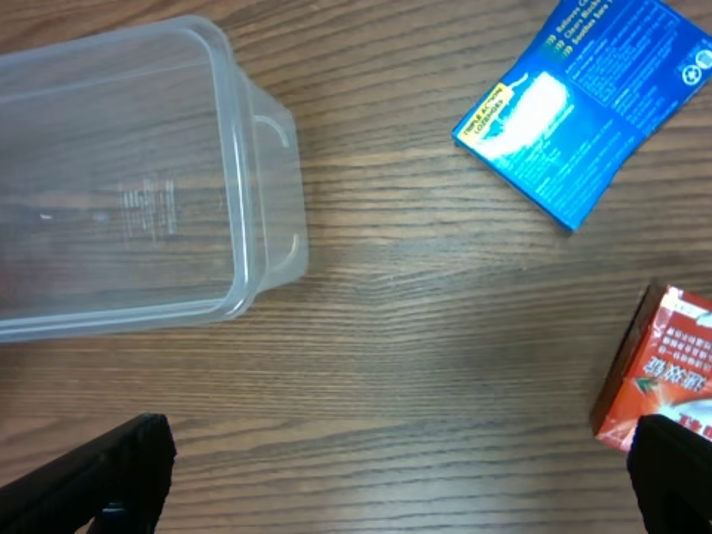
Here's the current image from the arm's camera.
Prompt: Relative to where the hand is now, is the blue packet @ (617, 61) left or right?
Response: right

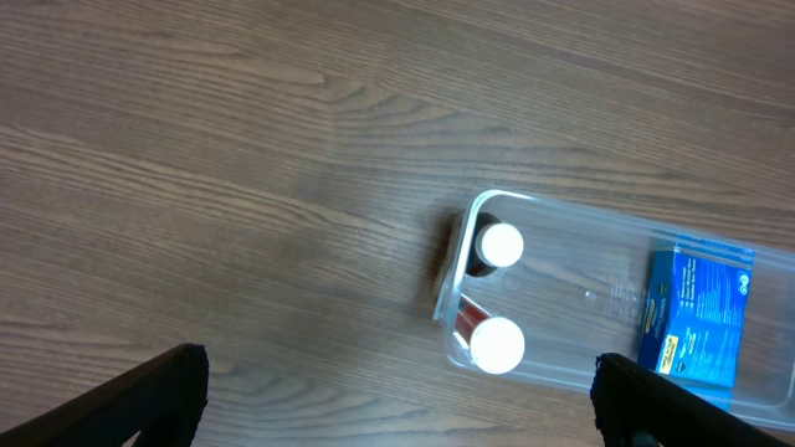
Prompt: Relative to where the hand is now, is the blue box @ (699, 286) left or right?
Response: right

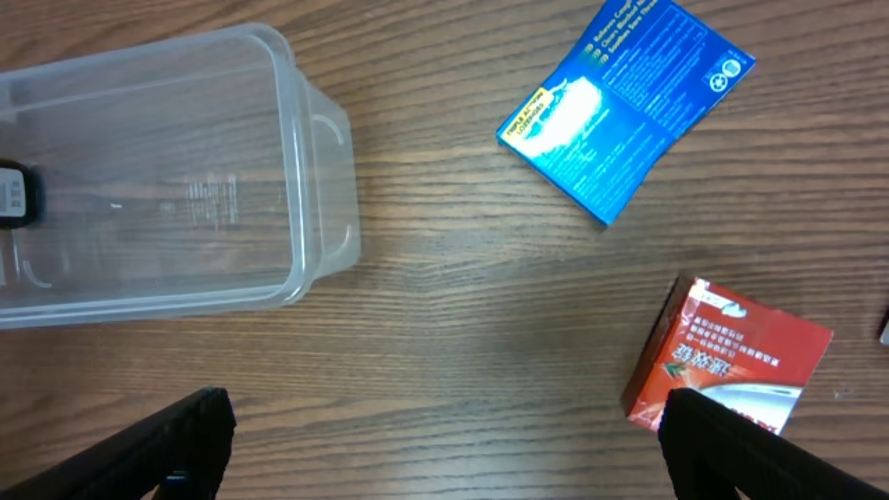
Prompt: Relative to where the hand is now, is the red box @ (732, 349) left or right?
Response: right

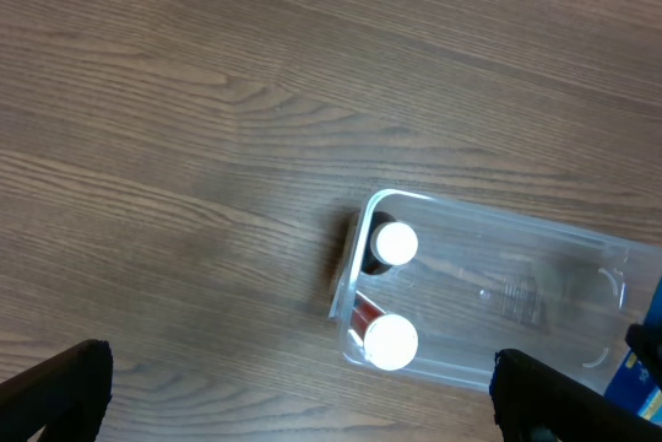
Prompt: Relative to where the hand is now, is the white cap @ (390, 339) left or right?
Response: right

